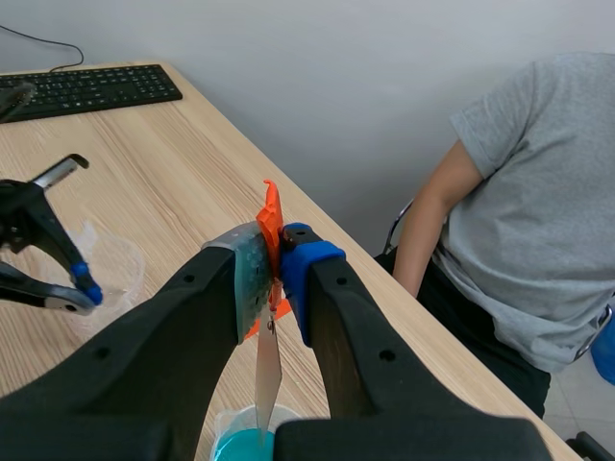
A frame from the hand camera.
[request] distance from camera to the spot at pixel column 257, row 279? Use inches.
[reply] About 4.6 inches
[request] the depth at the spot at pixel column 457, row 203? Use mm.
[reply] About 811 millimetres
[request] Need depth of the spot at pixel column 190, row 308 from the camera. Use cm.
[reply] About 8.0 centimetres
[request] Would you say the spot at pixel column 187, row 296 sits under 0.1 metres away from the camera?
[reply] Yes
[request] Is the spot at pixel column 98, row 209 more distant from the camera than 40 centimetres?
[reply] Yes
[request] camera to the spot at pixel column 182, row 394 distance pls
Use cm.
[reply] About 8.0 centimetres
